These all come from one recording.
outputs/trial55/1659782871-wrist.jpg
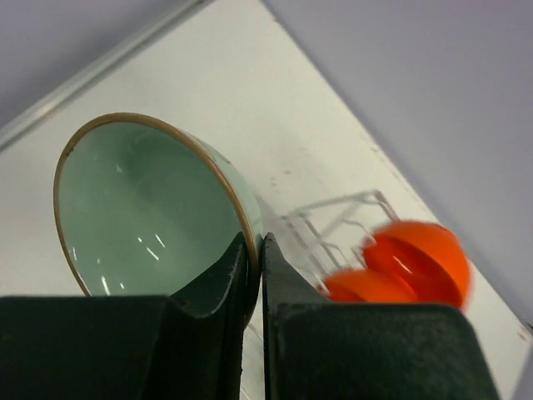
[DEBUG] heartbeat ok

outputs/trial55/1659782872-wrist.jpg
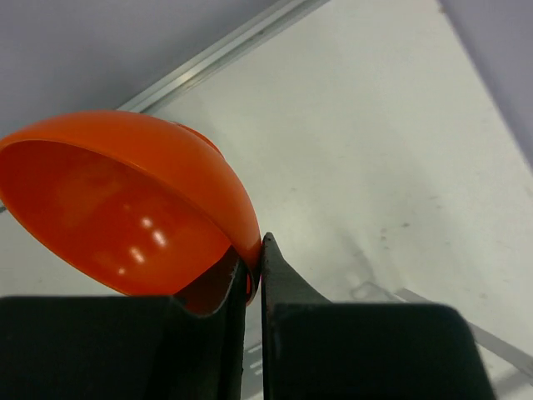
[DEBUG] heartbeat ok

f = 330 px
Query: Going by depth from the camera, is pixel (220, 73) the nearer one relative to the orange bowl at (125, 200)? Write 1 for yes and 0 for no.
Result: 0
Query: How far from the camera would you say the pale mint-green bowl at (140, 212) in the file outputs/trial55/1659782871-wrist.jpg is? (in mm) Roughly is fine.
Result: 182 millimetres
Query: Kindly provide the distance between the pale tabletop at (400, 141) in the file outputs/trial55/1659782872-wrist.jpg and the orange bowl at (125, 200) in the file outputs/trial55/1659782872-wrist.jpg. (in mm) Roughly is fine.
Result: 391 millimetres
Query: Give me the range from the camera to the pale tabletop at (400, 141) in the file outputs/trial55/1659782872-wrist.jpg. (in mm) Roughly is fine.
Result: 457 millimetres
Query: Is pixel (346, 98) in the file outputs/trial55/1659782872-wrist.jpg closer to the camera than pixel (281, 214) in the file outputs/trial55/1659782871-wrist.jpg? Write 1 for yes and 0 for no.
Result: 1
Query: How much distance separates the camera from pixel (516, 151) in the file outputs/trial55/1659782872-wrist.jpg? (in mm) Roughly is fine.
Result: 476 millimetres
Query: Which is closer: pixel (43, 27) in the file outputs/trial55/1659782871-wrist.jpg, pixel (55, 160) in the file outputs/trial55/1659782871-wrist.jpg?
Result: pixel (43, 27) in the file outputs/trial55/1659782871-wrist.jpg
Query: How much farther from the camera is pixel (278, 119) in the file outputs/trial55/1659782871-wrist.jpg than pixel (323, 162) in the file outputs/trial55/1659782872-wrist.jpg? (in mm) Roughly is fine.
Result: 162 millimetres
